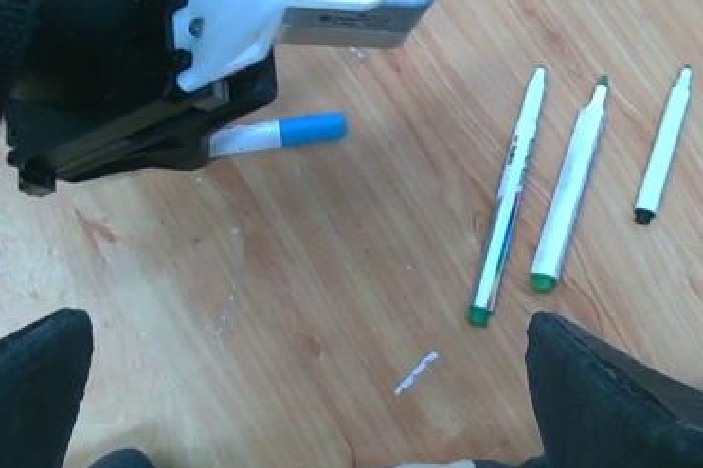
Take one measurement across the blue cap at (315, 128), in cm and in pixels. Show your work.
Real span ≈ 3.1 cm
Opposite edges: (282, 133), (347, 124)
Span in pixels = √((347 − 282)² + (133 − 124)²) = 66 px
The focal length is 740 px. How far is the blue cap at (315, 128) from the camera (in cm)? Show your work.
Distance from the camera = focal length × real span ÷ span in pixels = 740 × 3.1 ÷ 66 = 34.8 cm
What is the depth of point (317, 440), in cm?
32.6
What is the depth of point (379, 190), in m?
0.348
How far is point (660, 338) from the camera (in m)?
0.344
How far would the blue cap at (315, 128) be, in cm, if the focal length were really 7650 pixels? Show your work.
Distance from the camera = focal length × real span ÷ span in pixels = 7650 × 3.1 ÷ 66 = 359.3 cm
